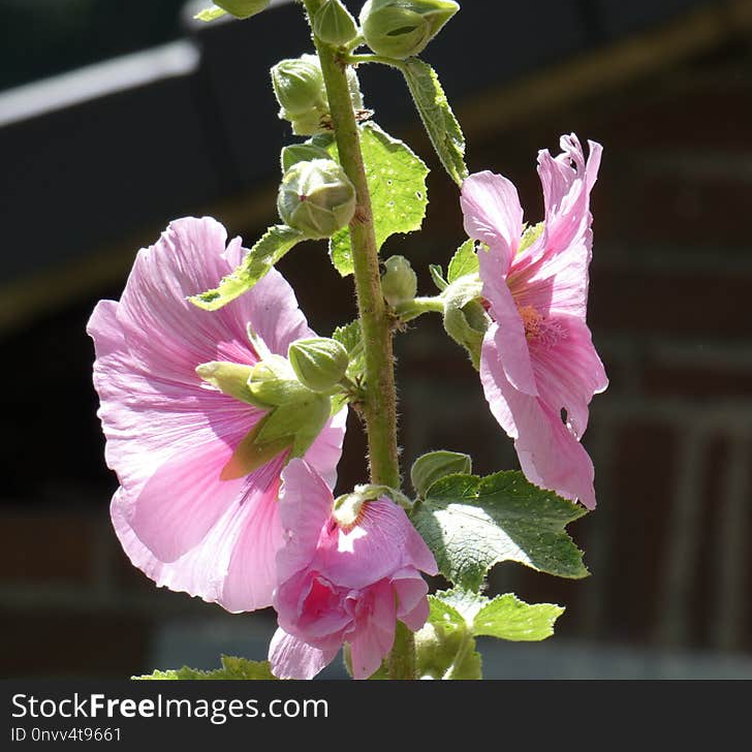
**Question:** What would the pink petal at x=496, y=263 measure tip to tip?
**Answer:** 57 millimeters

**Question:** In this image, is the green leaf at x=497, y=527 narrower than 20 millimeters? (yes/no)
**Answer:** no

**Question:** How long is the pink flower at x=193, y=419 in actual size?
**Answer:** 104 millimeters

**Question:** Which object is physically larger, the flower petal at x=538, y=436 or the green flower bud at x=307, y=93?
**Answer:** the flower petal

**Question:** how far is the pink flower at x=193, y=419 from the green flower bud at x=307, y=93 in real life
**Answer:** 96 millimeters

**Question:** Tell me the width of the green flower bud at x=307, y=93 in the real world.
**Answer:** 17 millimeters

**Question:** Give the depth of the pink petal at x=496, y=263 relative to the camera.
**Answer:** 620 millimeters

